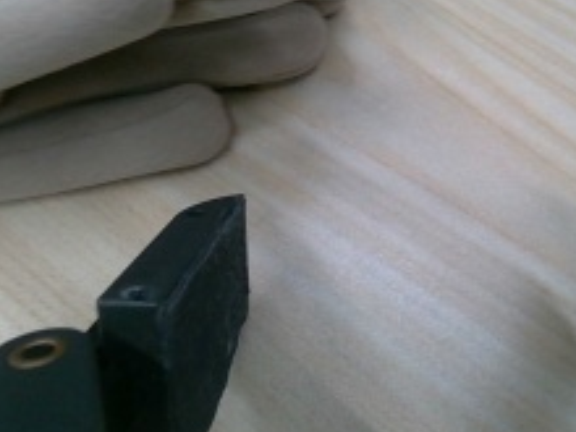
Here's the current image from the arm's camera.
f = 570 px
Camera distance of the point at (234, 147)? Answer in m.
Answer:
0.128 m.
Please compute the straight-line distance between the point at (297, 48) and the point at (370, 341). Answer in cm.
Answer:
6.8 cm.
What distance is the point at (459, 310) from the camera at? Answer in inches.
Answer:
4.4 in.
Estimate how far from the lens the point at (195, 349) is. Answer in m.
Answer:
0.072 m.
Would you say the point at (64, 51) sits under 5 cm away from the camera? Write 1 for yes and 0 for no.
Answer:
0
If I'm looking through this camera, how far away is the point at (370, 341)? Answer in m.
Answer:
0.109 m.
